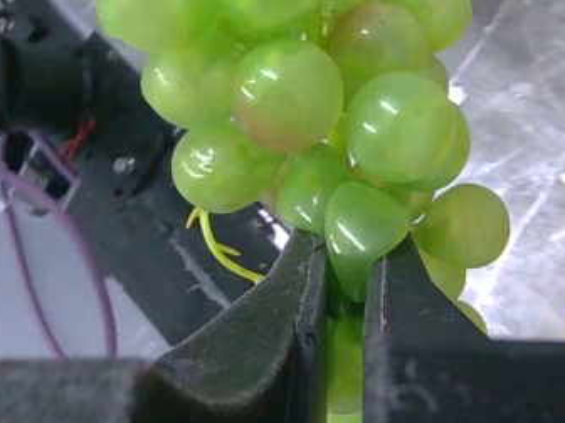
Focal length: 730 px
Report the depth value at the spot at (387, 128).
11.8 cm
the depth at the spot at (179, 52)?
12.2 cm
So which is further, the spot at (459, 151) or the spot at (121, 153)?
The spot at (121, 153)
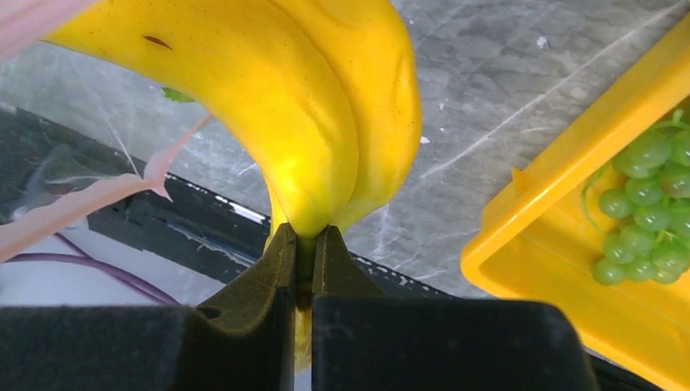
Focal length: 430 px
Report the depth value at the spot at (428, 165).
31.2 cm
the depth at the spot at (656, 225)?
25.4 cm
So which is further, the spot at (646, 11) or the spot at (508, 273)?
The spot at (508, 273)
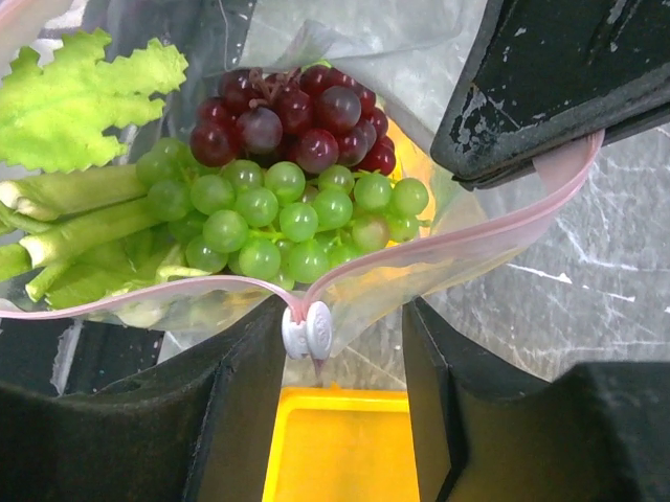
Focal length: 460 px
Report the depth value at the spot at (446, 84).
46.4 cm
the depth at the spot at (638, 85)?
7.3 cm
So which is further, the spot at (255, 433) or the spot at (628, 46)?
The spot at (255, 433)
